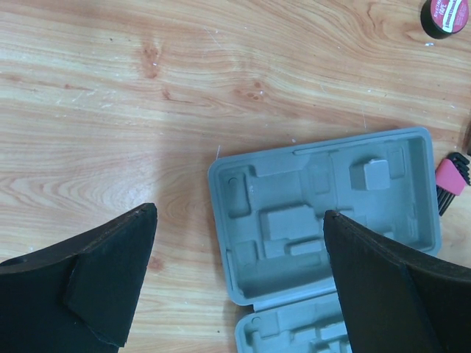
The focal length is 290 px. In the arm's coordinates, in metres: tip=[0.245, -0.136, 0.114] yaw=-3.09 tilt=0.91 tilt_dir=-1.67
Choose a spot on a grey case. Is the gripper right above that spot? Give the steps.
Grey case: pixel (272, 195)
Where the gripper would land: (220, 203)
Offset right in the image ≈ 0.044 m
Offset up in the image ≈ 0.008 m
Image right, in the arm's axes = (cos(yaw), sin(yaw)) = (cos(-3.09), sin(-3.09)) = (-0.999, -0.052)
Image up, in the arm's axes = (-sin(yaw), cos(yaw)) = (0.052, -0.999)
Move = offset right · image right + offset up · image up = 0.044 · (-0.999, -0.052) + 0.008 · (0.052, -0.999) = (-0.044, -0.010) m
New position = tip + move = (0.245, -0.136) + (-0.044, -0.010) = (0.201, -0.146) m
Length of the move = √((-0.044)² + (-0.010)²) = 0.045 m
Lined up (within 0.02 m)? 0.045 ≥ 0.02, so no
